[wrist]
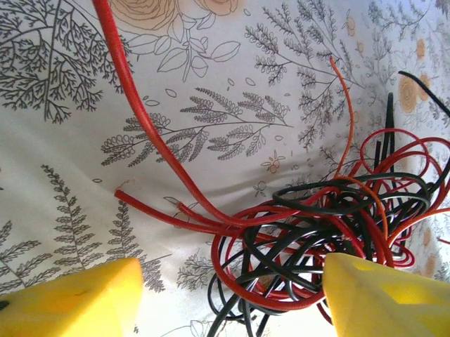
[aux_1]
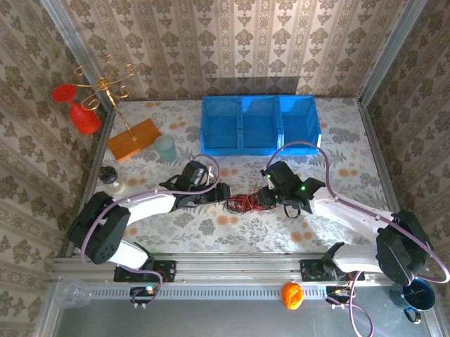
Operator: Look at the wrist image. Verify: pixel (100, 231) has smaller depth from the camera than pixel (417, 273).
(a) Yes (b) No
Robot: a
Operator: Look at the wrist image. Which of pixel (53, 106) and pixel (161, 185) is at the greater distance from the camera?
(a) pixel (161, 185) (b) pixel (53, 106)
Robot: a
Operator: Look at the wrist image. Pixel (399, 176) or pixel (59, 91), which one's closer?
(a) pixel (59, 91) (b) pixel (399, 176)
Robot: a
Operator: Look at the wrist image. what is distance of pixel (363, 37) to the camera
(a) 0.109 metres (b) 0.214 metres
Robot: b
